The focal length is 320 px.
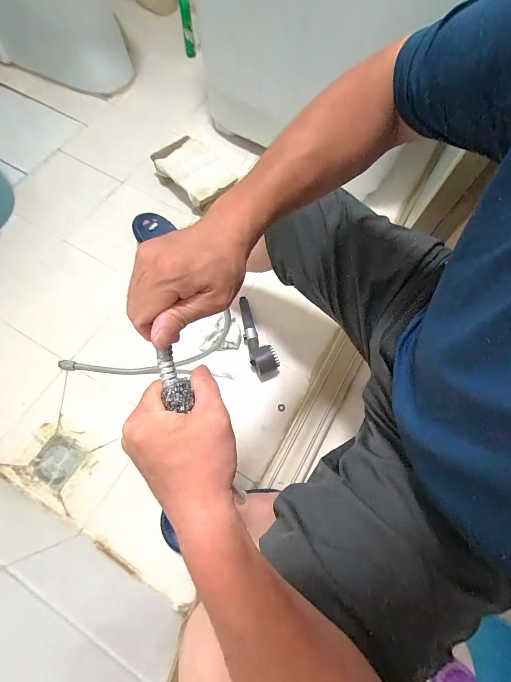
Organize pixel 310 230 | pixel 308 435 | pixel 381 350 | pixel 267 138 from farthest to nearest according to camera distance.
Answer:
pixel 267 138
pixel 308 435
pixel 310 230
pixel 381 350

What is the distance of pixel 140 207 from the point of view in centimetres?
106.3

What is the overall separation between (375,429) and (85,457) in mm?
674

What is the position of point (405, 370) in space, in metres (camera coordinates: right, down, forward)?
(0.182, 0.035, 0.388)

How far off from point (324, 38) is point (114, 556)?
130.7 centimetres

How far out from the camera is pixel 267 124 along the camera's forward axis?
1098 millimetres

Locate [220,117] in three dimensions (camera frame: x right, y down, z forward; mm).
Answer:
(-118, -763, 1084)

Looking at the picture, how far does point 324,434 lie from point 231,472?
1.971ft

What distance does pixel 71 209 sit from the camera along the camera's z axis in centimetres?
103.5

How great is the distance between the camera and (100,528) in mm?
698

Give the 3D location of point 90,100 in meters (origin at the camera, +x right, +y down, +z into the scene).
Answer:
(-0.634, -0.927, 1.226)

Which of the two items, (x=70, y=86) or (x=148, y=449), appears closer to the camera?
(x=148, y=449)

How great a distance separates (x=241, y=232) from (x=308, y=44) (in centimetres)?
82.0

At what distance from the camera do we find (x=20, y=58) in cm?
115.7

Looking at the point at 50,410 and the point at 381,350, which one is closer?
the point at 381,350

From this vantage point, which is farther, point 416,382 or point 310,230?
point 310,230

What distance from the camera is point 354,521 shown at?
31.9cm

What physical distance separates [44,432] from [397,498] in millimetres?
803

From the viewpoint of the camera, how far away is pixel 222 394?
86.2 cm

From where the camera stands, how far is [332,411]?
2.676 ft

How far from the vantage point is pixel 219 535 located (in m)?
0.218

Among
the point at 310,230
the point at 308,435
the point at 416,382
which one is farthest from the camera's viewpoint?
the point at 308,435

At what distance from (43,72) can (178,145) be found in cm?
69.2
